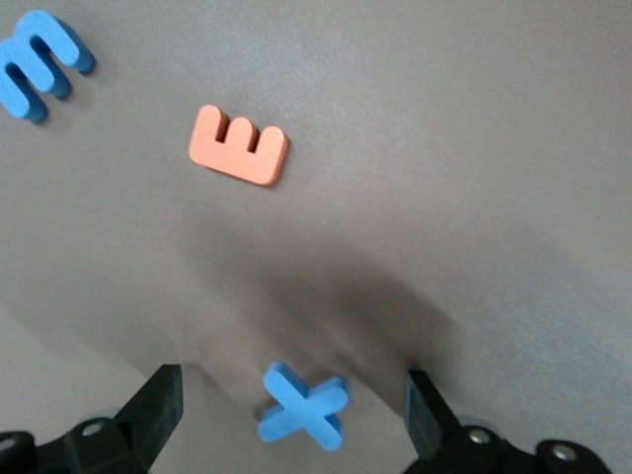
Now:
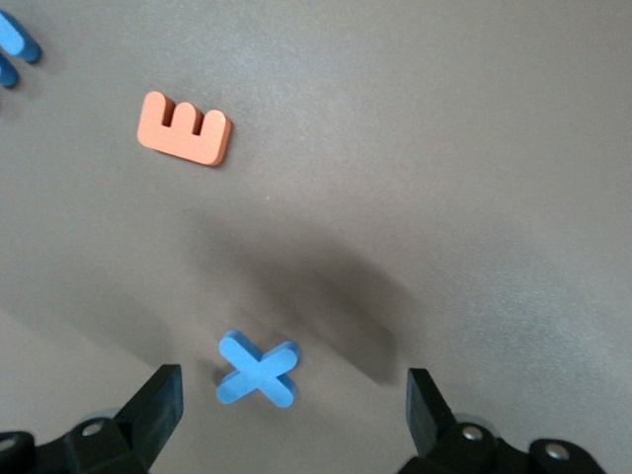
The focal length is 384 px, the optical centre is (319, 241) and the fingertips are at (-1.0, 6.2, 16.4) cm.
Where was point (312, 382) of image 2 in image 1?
[362, 424]
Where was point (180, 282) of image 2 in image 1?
[223, 308]
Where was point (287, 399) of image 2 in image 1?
[335, 441]
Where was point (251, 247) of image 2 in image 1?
[301, 273]
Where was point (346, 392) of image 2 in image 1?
[398, 437]
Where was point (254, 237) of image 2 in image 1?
[305, 263]
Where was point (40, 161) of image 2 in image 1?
[87, 174]
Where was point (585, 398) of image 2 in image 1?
out of view
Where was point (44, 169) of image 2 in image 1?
[90, 182]
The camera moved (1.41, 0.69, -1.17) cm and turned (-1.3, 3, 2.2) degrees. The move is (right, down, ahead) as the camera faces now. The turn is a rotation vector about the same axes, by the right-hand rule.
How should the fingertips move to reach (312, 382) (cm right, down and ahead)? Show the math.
Same point in image 1: (362, 424)
Lens distortion: small
With the camera's turn undone = (362, 424) rotated by (1.3, -3, -2.2) degrees = (348, 411)
Disparity in x = 348 - 312 = 36 px
Pixels from centre = 348 - 319 = 29 px
Depth = (focal length * move right - pixels from centre * move ahead) / disparity = (384 * 1.41 - 29 * (-1.17)) / 36 = (541.44 - (-33.93)) / 36 = 575.37 / 36 = 16.0 cm
Right of the camera = (x - centre x) * depth / focal length = (312 - 319) * 16.0 / 384 = -0.3 cm
Down from the camera = (y - centre y) * depth / focal length = (382 - 241) * 16.0 / 384 = 5.9 cm
From the fingertips = (right, down, depth) - fingertips = (-0.3, 5.9, 16.0) - (-1.0, 6.2, 16.4) = (0.7, -0.3, -0.4) cm
If I closed now, would that point be between the fingertips? yes
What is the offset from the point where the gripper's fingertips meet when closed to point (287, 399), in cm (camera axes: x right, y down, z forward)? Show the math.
Same point in image 1: (335, 441)
Lens distortion: small
With the camera's turn undone = (335, 441) rotated by (1.3, -3, -2.2) degrees = (322, 429)
Disparity in x = 322 - 287 = 35 px
Pixels from centre = 322 - 319 = 3 px
Depth = (focal length * move right - pixels from centre * move ahead) / disparity = (384 * 1.41 - 3 * (-1.17)) / 35 = (541.44 - (-3.51)) / 35 = 544.95 / 35 = 15.6 cm
Right of the camera = (x - centre x) * depth / focal length = (287 - 319) * 15.6 / 384 = -1.3 cm
Down from the camera = (y - centre y) * depth / focal length = (399 - 241) * 15.6 / 384 = 6.4 cm
From the fingertips = (right, down, depth) - fingertips = (-1.3, 6.4, 15.6) - (-1.0, 6.2, 16.4) = (-0.3, 0.2, -0.8) cm
If I closed now, would that point be between the fingertips? yes
